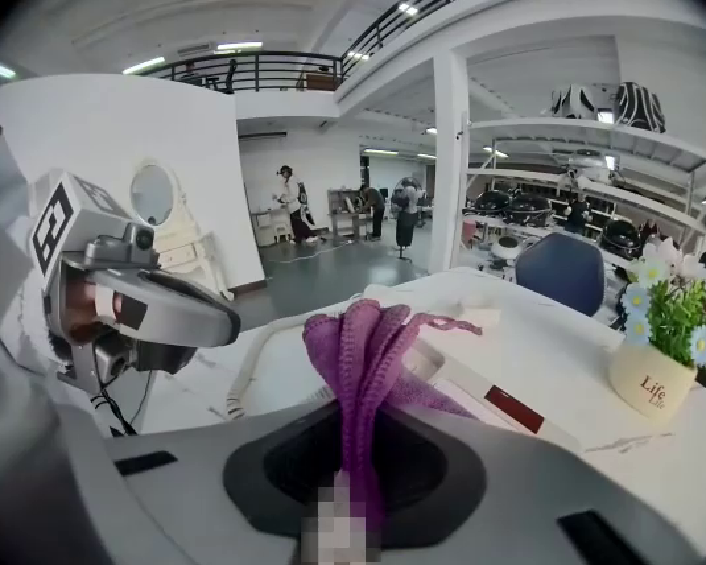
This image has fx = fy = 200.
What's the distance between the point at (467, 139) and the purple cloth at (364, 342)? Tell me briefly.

Roughly 220.3cm.

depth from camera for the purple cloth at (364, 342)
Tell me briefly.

About 9.4cm.

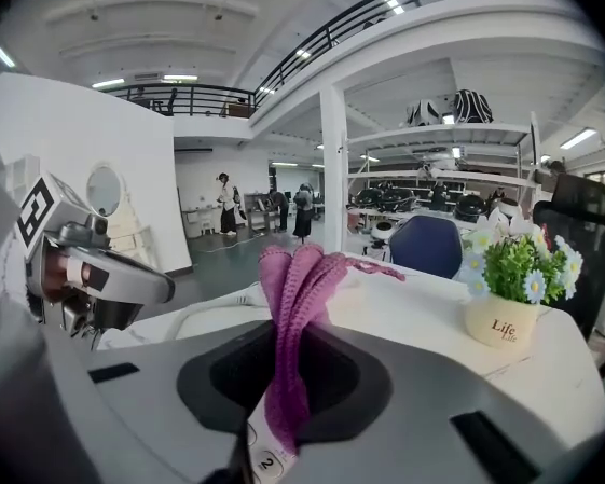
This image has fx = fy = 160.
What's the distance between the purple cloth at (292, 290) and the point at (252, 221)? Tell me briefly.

Roughly 523.7cm.

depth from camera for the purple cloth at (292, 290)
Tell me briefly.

About 9.4cm.

